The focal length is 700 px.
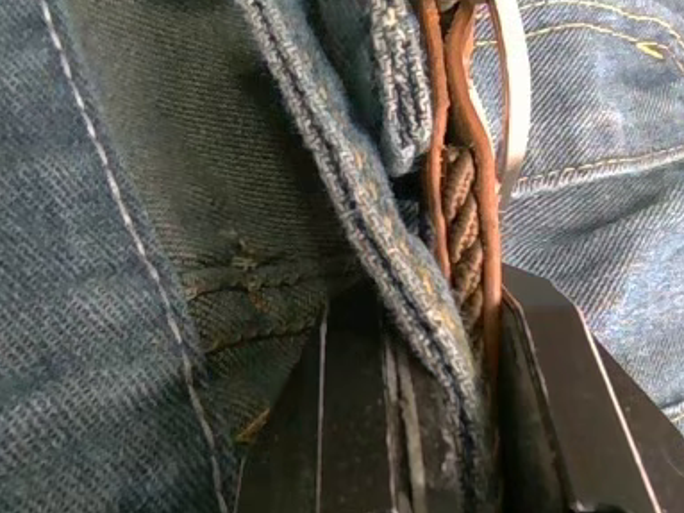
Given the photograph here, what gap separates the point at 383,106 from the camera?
0.073 metres

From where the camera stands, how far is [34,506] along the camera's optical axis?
0.076m

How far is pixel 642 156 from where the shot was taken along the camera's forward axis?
128 mm

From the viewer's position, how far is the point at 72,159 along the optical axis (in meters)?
0.092

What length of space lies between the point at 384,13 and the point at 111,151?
0.043 m

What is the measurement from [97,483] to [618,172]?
3.85 inches

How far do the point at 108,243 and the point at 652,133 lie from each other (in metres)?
0.101

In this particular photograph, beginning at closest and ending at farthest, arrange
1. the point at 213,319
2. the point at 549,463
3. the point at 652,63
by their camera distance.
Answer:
1. the point at 549,463
2. the point at 213,319
3. the point at 652,63

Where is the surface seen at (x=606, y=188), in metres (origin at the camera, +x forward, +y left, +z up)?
(0.122, -0.047, 0.012)

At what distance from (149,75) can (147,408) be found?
0.161 ft

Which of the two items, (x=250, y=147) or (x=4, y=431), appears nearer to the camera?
(x=4, y=431)

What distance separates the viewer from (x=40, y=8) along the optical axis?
97mm

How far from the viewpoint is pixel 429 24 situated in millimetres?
77

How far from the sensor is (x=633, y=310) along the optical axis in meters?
0.111

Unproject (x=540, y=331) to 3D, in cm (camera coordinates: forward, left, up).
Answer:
(6.8, -1.9, -0.7)

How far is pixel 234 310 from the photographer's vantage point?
0.310 feet

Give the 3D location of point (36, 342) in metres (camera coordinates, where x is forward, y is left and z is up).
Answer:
(0.082, 0.035, -0.010)

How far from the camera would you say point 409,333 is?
6.8 cm

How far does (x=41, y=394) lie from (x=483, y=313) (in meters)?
0.050

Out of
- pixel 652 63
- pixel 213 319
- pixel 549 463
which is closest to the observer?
pixel 549 463

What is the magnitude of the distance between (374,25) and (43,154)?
0.152 feet
